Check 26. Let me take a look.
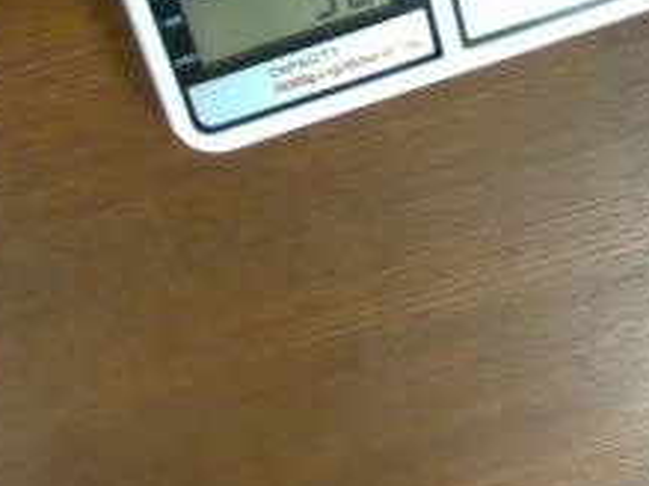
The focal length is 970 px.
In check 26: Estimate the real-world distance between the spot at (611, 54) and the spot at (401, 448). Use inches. About 5 inches, straight-line.
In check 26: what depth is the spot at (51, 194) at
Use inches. Roughly 11 inches.
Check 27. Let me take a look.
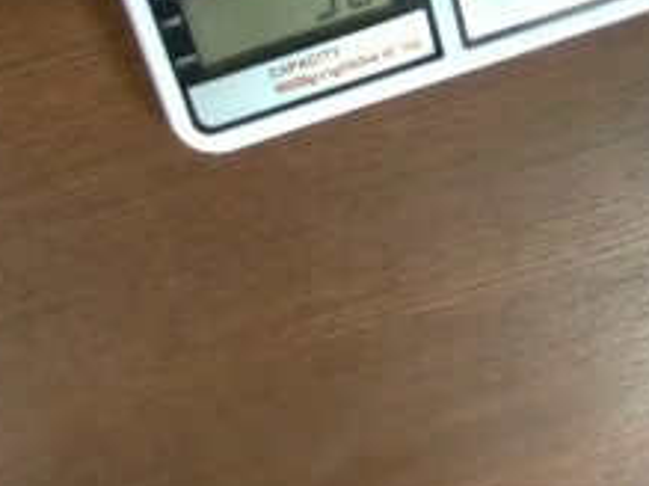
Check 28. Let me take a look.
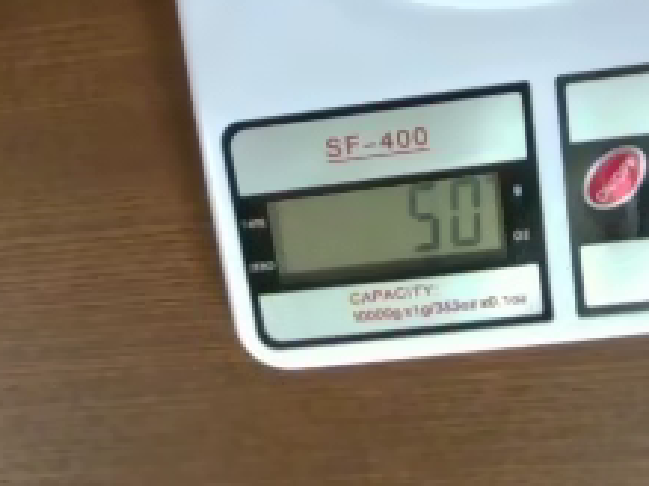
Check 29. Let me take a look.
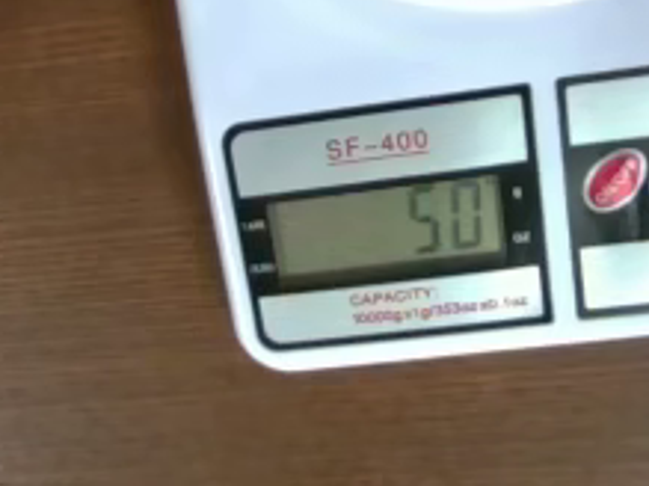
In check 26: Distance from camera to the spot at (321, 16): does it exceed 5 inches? yes
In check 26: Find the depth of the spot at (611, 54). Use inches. 11 inches, roughly.
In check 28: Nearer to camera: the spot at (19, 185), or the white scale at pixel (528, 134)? That would be the white scale at pixel (528, 134).
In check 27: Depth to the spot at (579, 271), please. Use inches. The depth is 12 inches.
